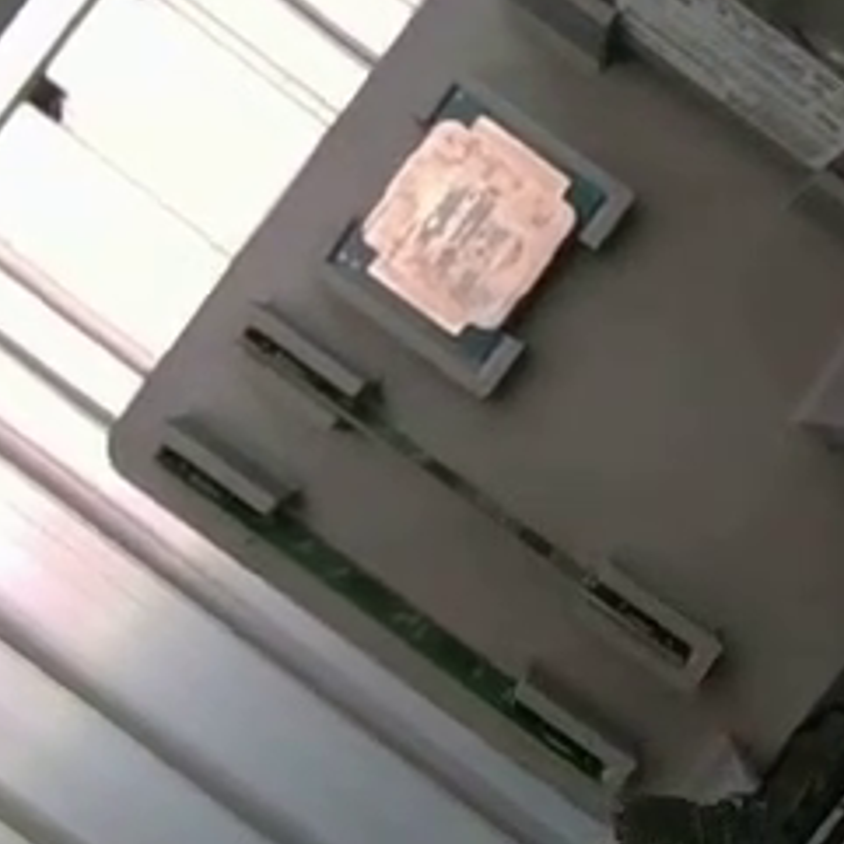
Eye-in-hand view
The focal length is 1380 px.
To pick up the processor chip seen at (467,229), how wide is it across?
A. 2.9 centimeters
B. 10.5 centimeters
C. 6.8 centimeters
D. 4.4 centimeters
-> D
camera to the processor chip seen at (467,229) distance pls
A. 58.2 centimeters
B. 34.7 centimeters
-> B
